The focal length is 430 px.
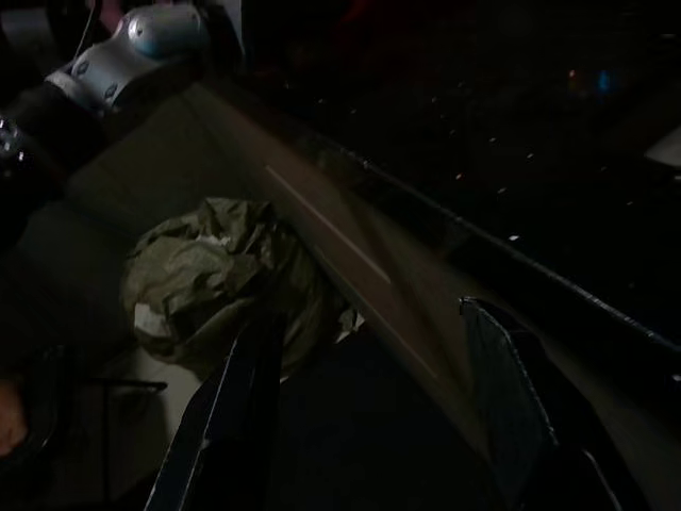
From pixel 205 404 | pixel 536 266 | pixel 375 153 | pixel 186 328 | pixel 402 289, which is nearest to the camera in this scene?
pixel 205 404

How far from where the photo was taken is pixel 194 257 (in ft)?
3.218

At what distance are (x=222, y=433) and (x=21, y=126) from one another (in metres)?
0.269

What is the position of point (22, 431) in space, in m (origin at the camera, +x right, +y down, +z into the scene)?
(-0.629, 0.368, 0.852)

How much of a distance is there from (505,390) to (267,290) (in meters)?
0.909

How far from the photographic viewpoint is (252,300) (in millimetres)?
957

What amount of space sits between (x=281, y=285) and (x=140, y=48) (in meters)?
0.743

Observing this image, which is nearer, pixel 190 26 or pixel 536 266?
pixel 536 266

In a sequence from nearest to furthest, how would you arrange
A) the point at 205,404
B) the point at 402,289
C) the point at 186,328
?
the point at 205,404 < the point at 402,289 < the point at 186,328

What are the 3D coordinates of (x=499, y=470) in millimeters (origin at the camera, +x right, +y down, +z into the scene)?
(32, 45, 86)

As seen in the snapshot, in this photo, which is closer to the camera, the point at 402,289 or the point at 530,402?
the point at 530,402

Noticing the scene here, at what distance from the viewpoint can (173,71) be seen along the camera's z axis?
0.954 feet

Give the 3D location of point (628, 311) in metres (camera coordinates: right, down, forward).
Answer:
(0.089, 0.020, 0.131)

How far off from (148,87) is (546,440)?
0.299 meters

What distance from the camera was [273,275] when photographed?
38.49 inches

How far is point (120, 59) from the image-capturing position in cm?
26.8

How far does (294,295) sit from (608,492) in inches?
37.01

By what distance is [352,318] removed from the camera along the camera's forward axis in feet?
3.259

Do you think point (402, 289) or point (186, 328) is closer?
point (402, 289)

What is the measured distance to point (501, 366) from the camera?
0.088m

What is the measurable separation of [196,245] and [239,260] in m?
0.113

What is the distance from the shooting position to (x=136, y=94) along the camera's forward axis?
0.910ft

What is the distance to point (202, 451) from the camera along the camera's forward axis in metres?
0.065
